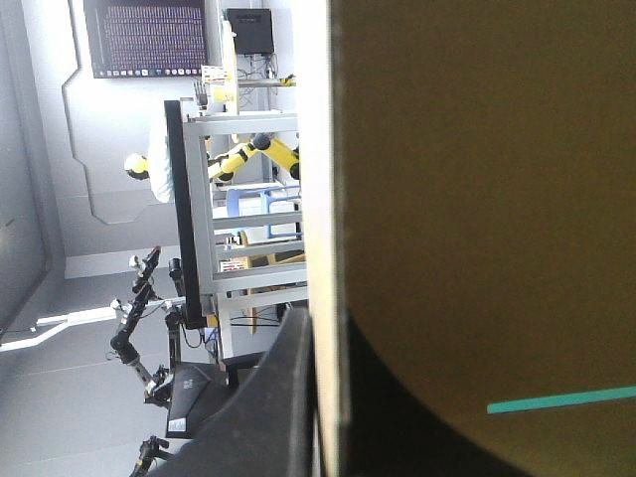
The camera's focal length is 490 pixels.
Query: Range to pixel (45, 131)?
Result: approximately 423.7 centimeters
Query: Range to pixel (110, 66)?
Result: approximately 430.4 centimeters
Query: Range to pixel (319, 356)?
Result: approximately 9.5 centimeters
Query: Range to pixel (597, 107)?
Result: approximately 8.2 centimeters
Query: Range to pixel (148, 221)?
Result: approximately 467.9 centimeters
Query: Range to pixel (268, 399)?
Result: approximately 7.8 centimeters
